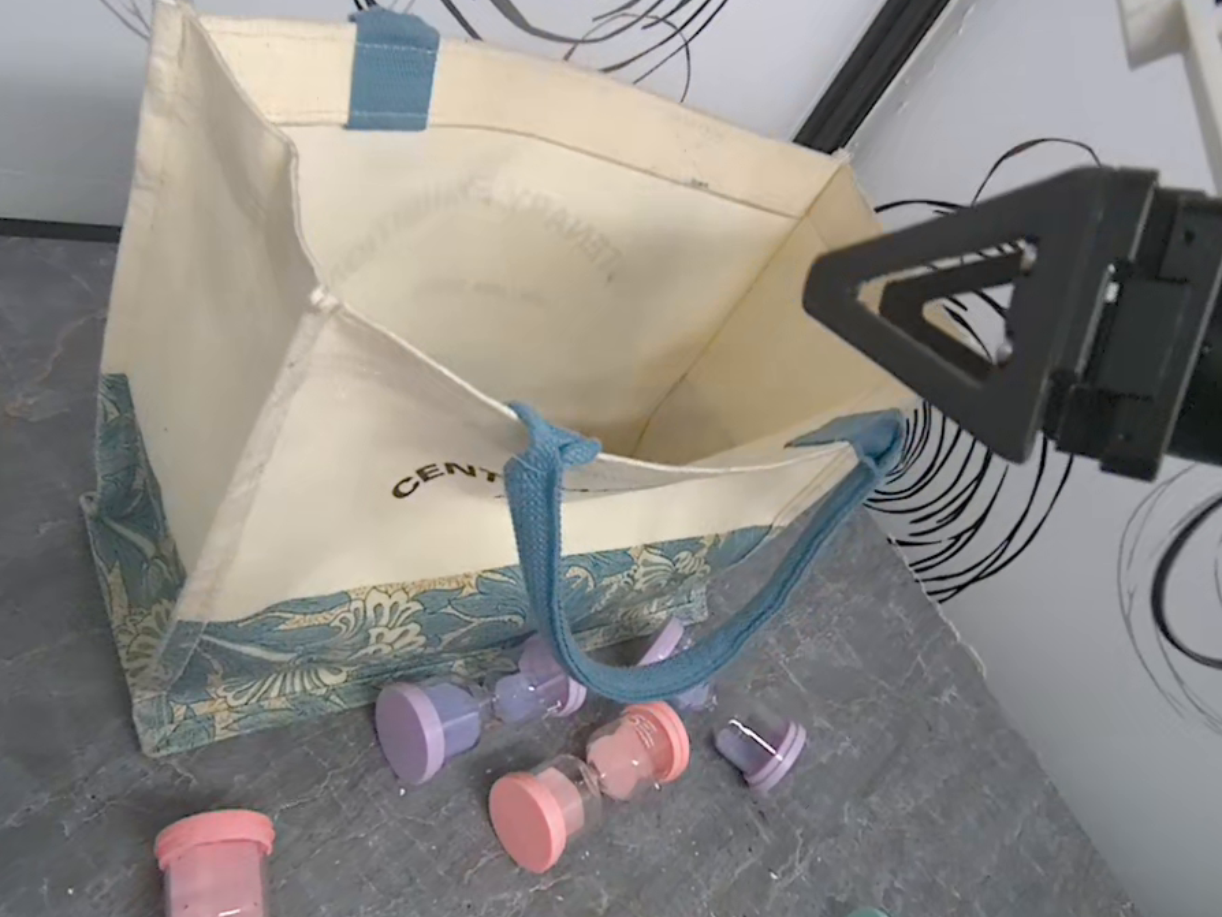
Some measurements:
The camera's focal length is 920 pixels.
**Question:** To pick up the canvas bag, how wide is it across?
**Answer:** 32.2 centimeters

**Question:** At what distance from the camera does the canvas bag appear?
**Answer:** 40.9 centimeters

